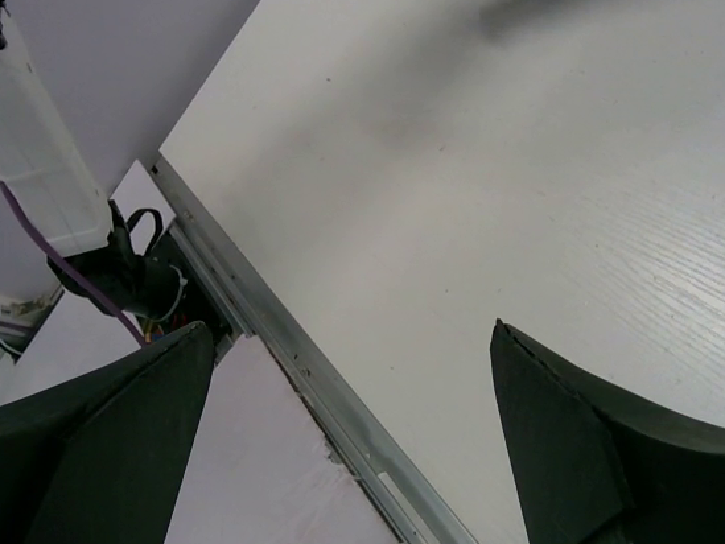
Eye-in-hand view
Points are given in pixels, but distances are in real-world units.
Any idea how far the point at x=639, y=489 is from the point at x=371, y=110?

~490 mm.

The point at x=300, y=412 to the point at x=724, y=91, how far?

~386 mm.

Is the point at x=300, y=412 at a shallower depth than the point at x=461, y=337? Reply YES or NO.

NO.

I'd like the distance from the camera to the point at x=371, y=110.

~517 mm.

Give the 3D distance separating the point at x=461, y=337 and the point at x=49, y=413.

~319 mm.

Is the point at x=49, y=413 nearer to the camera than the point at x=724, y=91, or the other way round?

The point at x=49, y=413.

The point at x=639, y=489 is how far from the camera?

~66 mm.

